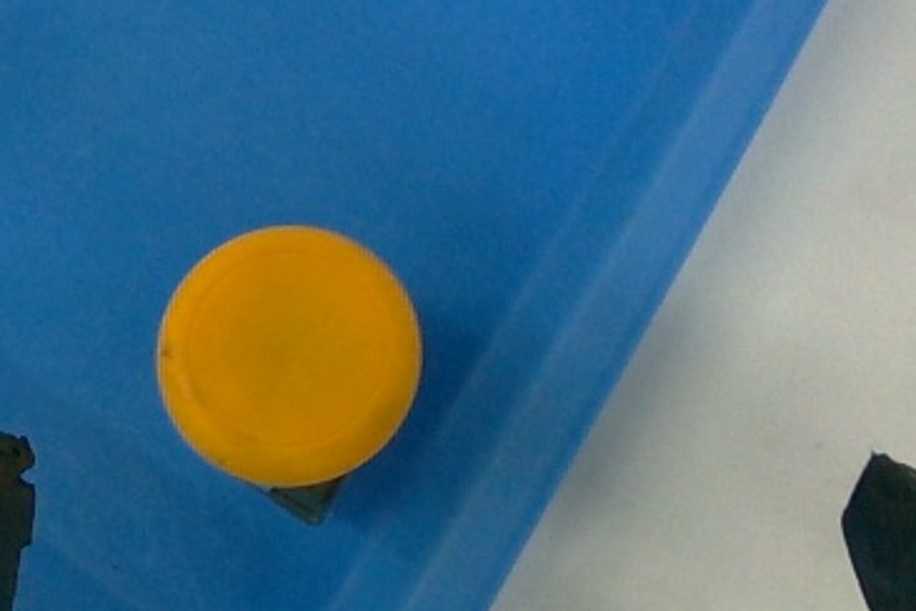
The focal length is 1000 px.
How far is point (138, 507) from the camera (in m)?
0.212
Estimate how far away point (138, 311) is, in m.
0.226
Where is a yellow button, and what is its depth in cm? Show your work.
Pixel: (291, 349)
Endpoints: (216, 467), (363, 246)
Apparent size = √((363 - 216)² + (467 - 246)²) = 265 px
Actual size ≈ 3.9 cm
Depth = focal length · actual size / apparent size = 1000 · 3.9 / 265 = 14.7 cm
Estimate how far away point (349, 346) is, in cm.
14.6
